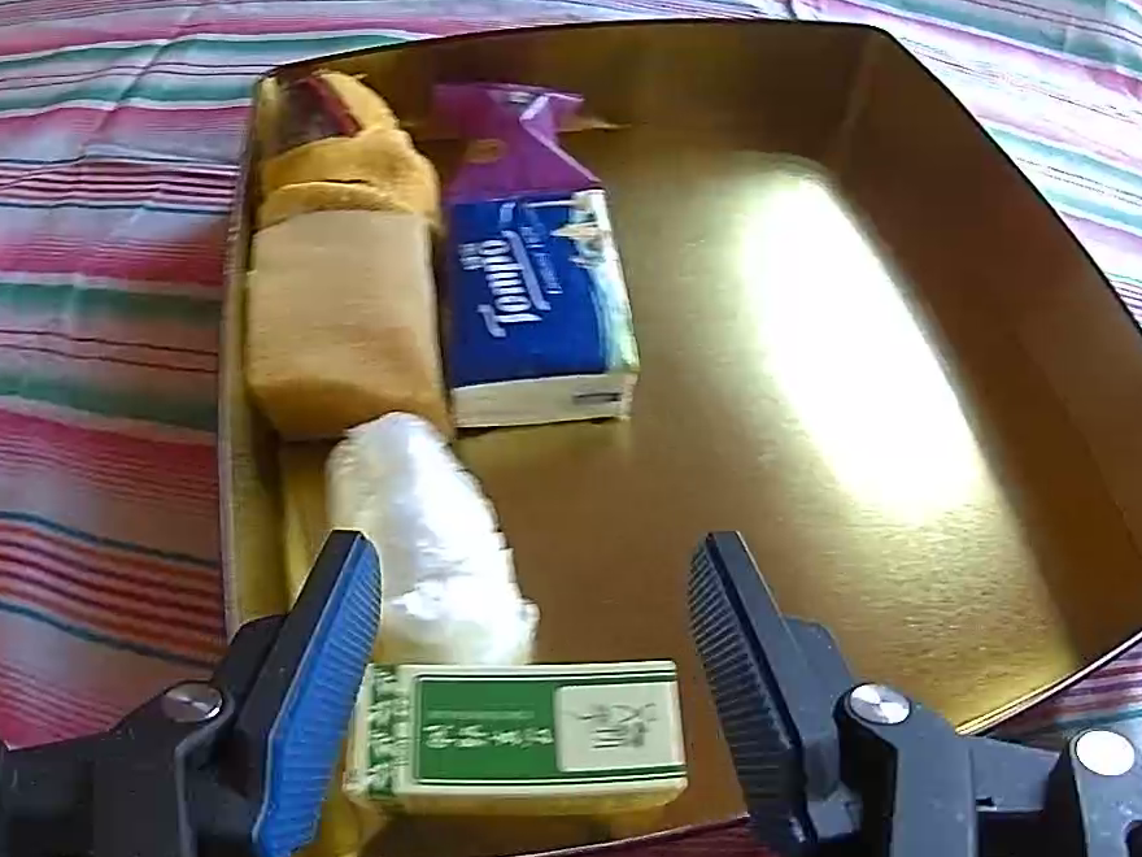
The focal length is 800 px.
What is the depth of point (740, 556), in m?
0.11
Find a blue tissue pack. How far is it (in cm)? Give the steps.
Pixel: (539, 300)
Endpoints: (447, 258), (615, 247)
Size in pixels = √((615 - 447)² + (258 - 247)²) = 168 px
True size ≈ 5.2 cm
Depth = focal length × true size / size in pixels = 800 × 5.2 / 168 = 24.8 cm
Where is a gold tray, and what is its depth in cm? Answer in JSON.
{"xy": [892, 375], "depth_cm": 26.4}
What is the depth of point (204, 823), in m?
0.06
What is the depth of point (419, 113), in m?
0.31
